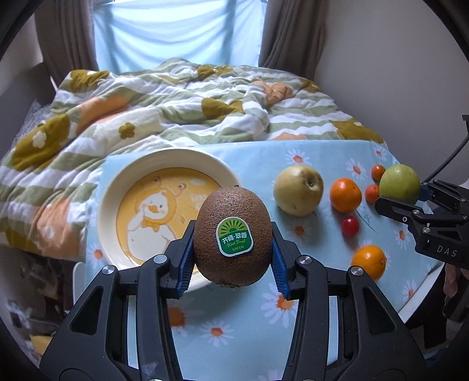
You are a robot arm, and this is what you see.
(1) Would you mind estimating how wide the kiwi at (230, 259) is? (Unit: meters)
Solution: Best guess: 0.044 m.
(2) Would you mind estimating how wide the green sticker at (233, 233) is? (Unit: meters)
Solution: Best guess: 0.017 m.
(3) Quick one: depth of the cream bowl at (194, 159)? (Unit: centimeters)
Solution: The depth is 26.1 cm.
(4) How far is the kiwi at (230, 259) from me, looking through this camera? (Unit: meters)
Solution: It's roughly 0.084 m from the lens.
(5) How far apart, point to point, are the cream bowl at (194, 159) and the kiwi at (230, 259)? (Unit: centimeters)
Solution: Best guess: 19.8 cm.
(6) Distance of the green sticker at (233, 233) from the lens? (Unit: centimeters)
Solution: Depth: 8.9 cm.
